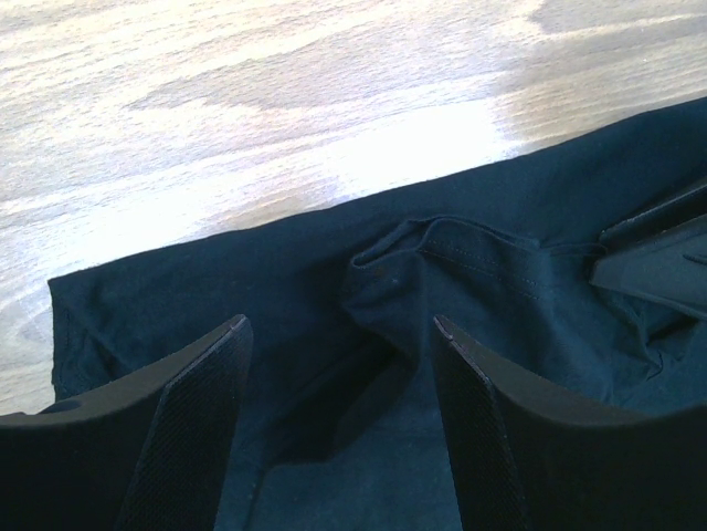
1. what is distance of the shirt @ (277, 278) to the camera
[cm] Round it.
18cm.
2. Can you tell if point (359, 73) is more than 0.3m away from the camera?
No.
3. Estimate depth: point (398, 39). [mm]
196mm.
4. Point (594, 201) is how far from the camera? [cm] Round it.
21cm.
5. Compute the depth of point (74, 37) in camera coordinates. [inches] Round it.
7in.
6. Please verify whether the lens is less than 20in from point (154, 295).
Yes.
